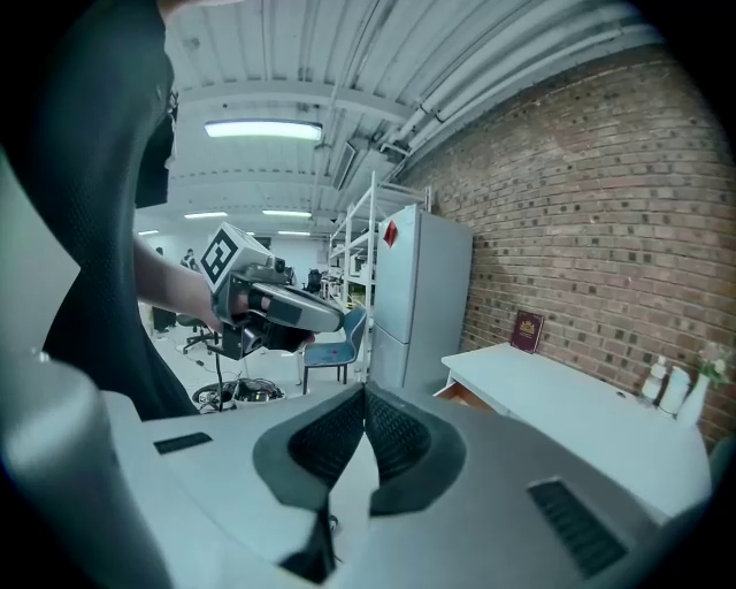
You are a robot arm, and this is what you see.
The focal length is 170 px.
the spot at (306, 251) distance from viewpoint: 477 centimetres
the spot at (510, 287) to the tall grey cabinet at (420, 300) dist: 60 centimetres
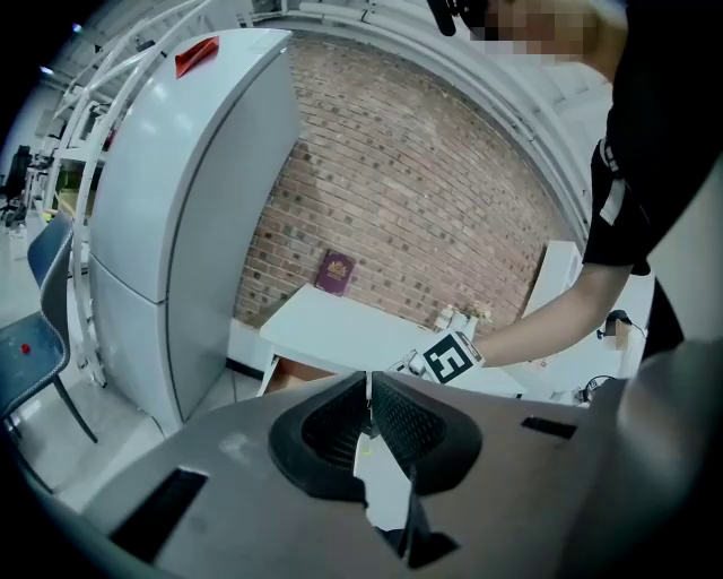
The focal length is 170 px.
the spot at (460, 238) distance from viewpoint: 100 centimetres
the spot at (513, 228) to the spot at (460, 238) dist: 57 centimetres
